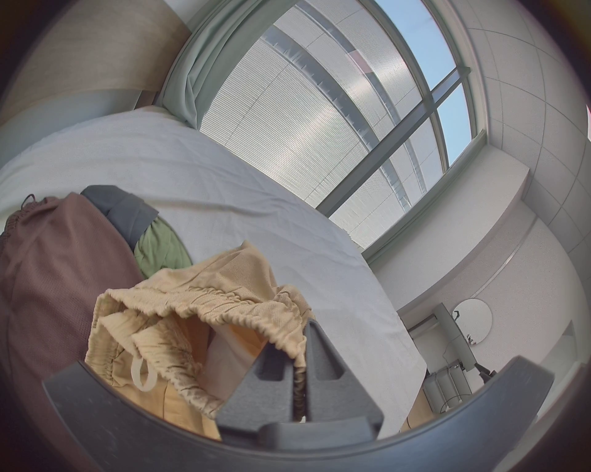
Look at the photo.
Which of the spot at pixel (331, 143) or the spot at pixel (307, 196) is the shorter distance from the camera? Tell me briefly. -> I'd say the spot at pixel (331, 143).
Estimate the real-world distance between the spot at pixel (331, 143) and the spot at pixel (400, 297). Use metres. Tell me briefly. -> I get 1.85 m.
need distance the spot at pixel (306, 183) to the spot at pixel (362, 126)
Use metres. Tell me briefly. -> Straight line: 0.70 m.
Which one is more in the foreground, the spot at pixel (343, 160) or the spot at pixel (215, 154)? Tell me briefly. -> The spot at pixel (215, 154) is closer to the camera.
